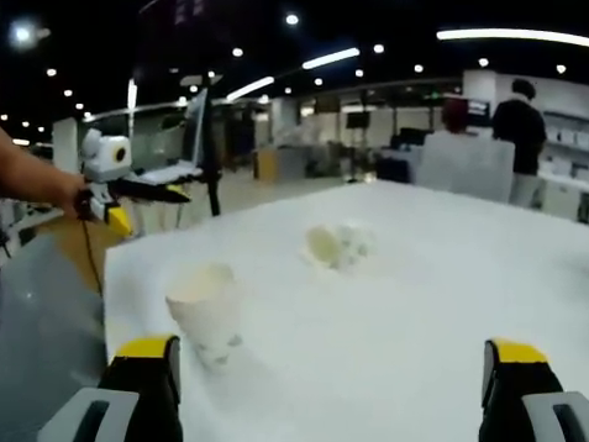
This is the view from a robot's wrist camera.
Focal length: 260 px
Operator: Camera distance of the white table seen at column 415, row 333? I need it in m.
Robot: 0.27 meters
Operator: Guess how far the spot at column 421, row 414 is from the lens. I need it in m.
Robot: 0.16 meters
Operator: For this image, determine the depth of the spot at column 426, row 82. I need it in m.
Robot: 4.42 meters
